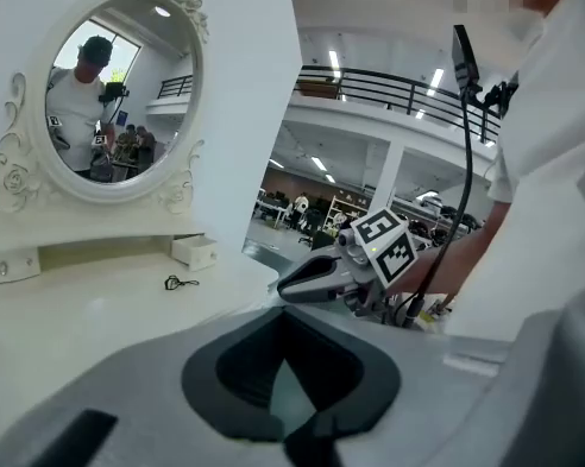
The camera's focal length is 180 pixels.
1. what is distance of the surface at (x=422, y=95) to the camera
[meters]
Approx. 2.677 meters
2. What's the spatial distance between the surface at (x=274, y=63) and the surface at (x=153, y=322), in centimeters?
Approx. 140.6 centimeters
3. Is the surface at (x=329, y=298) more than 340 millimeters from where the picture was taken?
No
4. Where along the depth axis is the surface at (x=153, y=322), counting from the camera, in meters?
Approx. 0.293 meters
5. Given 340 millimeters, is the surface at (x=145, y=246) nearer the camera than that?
No
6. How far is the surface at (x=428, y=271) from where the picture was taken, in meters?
Approx. 0.256 meters
